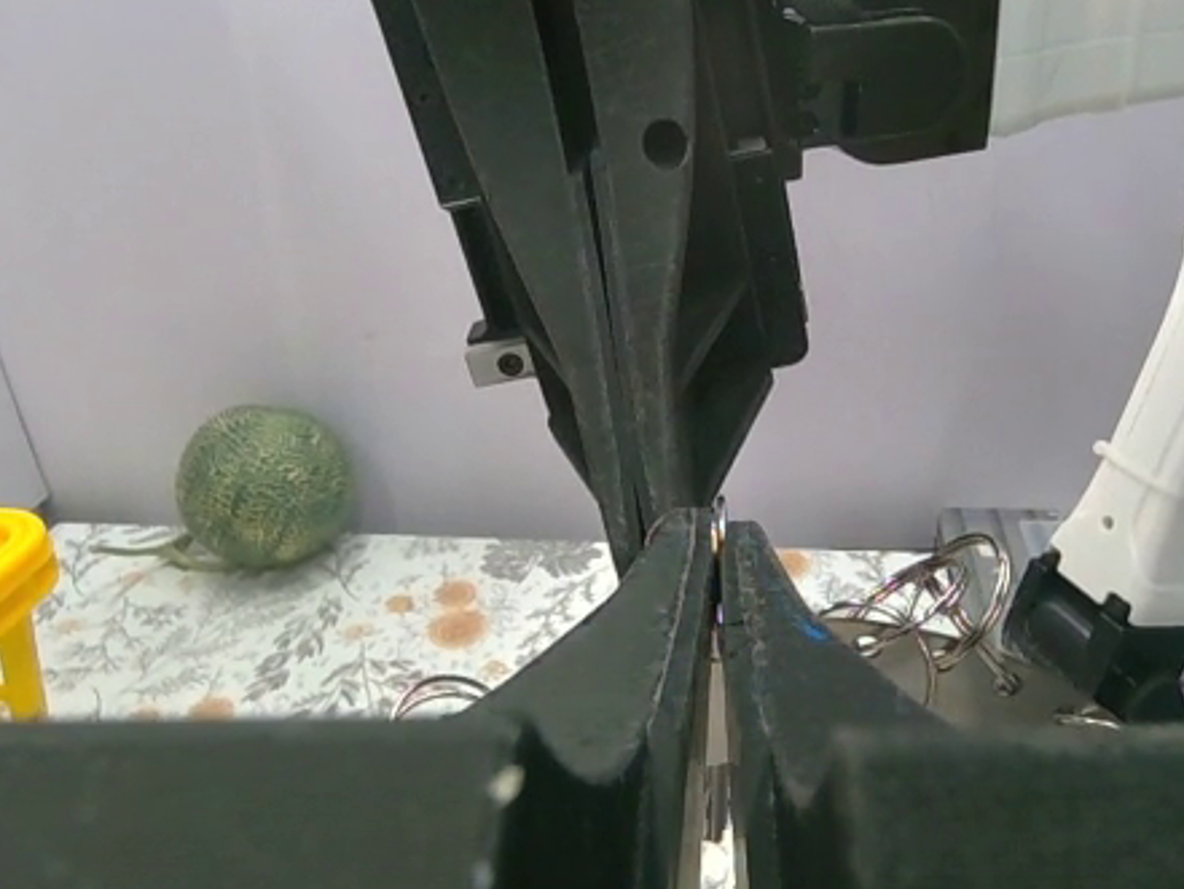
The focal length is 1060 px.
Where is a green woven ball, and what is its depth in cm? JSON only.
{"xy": [267, 474], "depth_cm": 72.6}
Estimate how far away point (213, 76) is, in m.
0.72
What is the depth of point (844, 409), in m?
0.81
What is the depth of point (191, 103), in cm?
72.7
